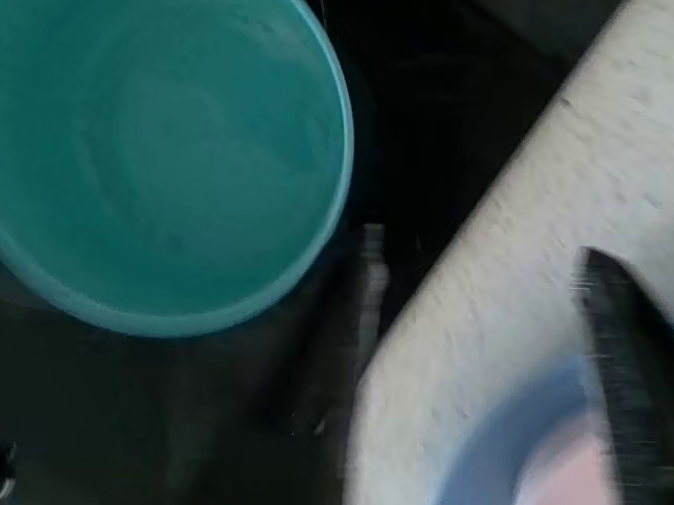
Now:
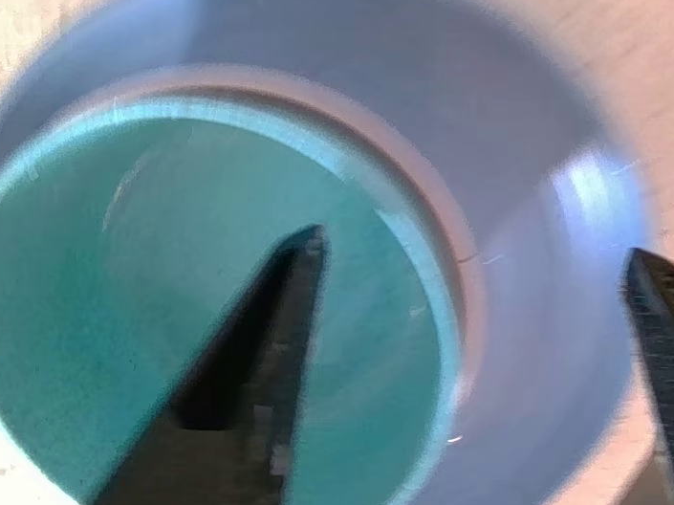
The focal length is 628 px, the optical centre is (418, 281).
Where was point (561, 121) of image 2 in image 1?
out of view
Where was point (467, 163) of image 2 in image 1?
out of view
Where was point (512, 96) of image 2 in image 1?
out of view
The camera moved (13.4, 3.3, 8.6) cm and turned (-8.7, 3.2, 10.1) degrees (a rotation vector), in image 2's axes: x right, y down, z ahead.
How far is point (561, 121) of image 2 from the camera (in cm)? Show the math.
Match in image 1: out of view, so can't triangulate
Depth ≈ 19.2 cm
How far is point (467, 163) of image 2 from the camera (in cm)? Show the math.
Match in image 1: out of view, so can't triangulate
Depth ≈ 19.3 cm
